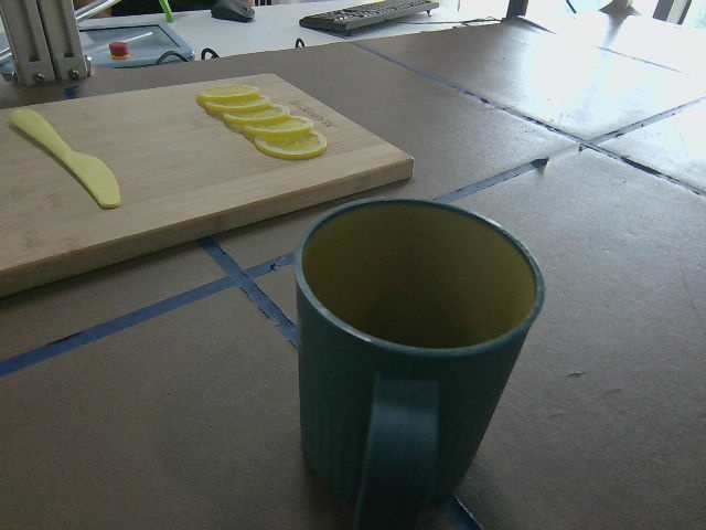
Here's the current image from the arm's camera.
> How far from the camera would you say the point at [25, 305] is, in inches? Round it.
11
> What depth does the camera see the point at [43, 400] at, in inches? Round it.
9
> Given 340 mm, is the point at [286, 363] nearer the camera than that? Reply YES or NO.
YES
